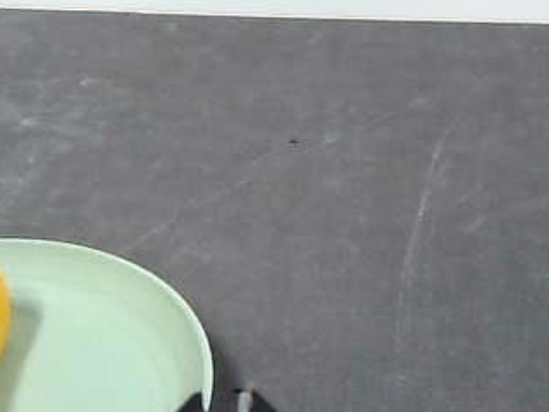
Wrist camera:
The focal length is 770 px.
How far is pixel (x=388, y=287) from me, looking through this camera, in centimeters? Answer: The distance between the lens and pixel (x=388, y=287) is 37.7cm.
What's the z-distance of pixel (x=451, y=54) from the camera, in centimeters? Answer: Pixel (x=451, y=54) sits 67.9cm from the camera.
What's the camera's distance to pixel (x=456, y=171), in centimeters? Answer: In this image, the depth of pixel (x=456, y=171) is roughly 48.6cm.
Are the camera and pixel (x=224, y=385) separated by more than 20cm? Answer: Yes.
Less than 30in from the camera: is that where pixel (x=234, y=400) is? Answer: Yes.
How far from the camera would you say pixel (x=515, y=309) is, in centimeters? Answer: The distance from the camera to pixel (x=515, y=309) is 36.4cm.
